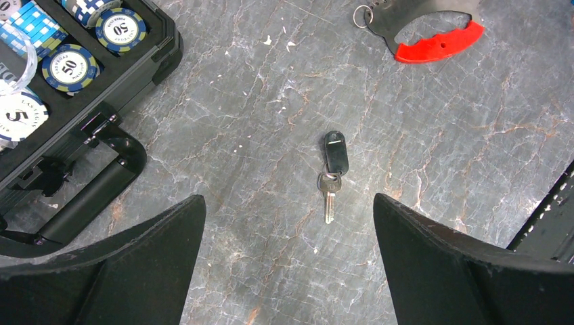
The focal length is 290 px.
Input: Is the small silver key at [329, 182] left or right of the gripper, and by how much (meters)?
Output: 0.043 right
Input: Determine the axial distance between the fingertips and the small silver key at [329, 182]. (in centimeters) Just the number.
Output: 9.8
